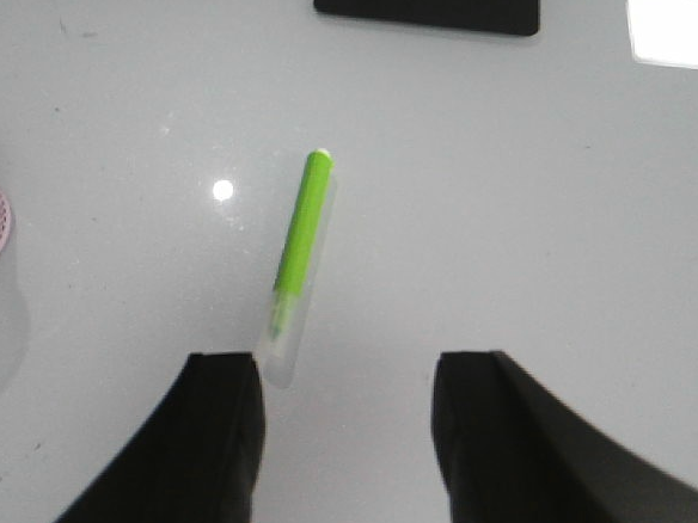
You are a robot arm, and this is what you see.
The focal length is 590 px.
pixel (341, 165) vs pixel (263, 481), which is further away Answer: Pixel (341, 165)
pixel (12, 91) vs pixel (404, 348), which is further away Answer: Pixel (12, 91)
Straight-line distance, pixel (404, 348) to pixel (361, 283)? Answer in cm. Answer: 4.4 centimetres
